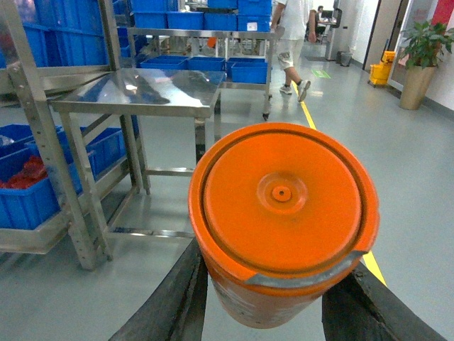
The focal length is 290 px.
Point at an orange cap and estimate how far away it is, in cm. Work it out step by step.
Position in the image: (284, 202)
Endpoints: (189, 204), (376, 195)
Size in pixels = sqrt((376 - 189)^2 + (204 - 195)^2) = 187 px
Physical size: about 4.5 cm
Distance = focal length * physical size / size in pixels = 290 * 4.5 / 187 = 7.0 cm
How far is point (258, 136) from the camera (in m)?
0.073
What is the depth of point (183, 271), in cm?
7.5
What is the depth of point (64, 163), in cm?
104.2
